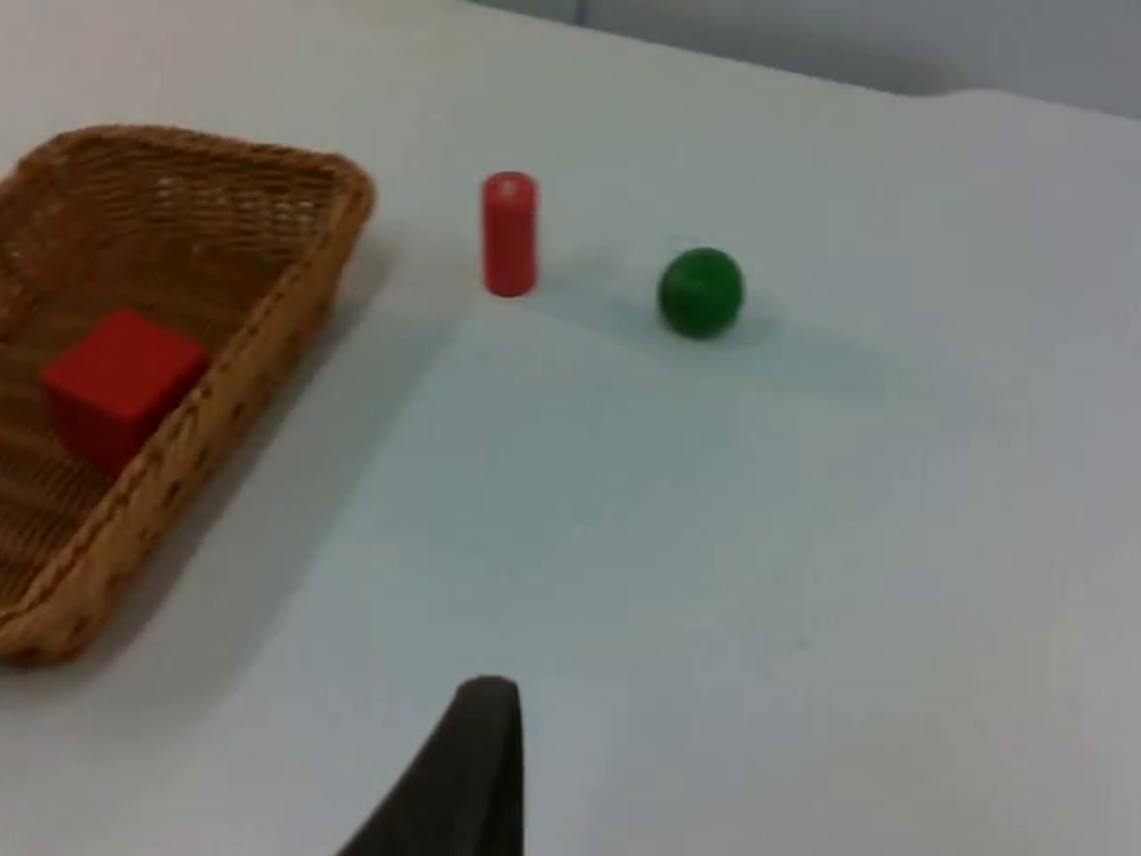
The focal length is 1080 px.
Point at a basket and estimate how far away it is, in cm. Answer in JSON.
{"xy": [195, 154], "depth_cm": 56.7}
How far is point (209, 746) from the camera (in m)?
0.408
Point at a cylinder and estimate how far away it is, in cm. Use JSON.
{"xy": [508, 232], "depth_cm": 54.9}
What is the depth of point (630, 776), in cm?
40.1
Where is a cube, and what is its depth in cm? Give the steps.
Position in the image: (123, 380)
Edges: (64, 443), (162, 327)
Apparent span = sqrt((162 - 64)**2 + (443 - 327)**2) = 152 px
Physical span ~ 6.6 cm
Depth = focal length * physical span / apparent span = 1080 * 6.6 / 152 = 46.9 cm
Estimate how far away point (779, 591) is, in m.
0.456
